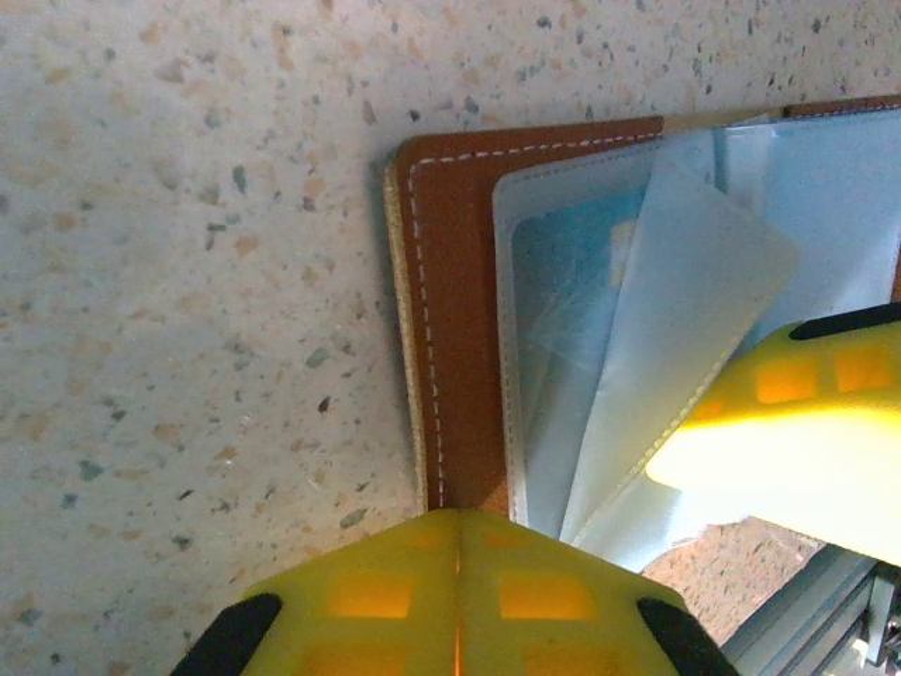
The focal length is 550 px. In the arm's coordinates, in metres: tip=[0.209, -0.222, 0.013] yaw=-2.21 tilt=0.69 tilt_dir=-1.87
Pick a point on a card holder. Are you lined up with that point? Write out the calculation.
Card holder: at (458, 354)
Spot straight below the gripper: (442, 526)
Offset right in the picture ≈ 0.000 m
Offset up in the picture ≈ 0.032 m
Picture right, in the arm's axes = (cos(yaw), sin(yaw)) = (cos(-2.21), sin(-2.21)) = (-0.597, -0.803)
Picture up, in the arm's axes = (-sin(yaw), cos(yaw)) = (0.803, -0.597)
Move = offset right × picture right + offset up × picture up = 0.000 × (-0.597, -0.803) + 0.032 × (0.803, -0.597) = (0.026, -0.019) m
New position = tip + move = (0.209, -0.222) + (0.026, -0.019) = (0.235, -0.241) m
Distance to move = √(0.026² + (-0.019)²) = 0.032 m
Lined up (within 0.02 m)? 0.032 ≥ 0.02, so no
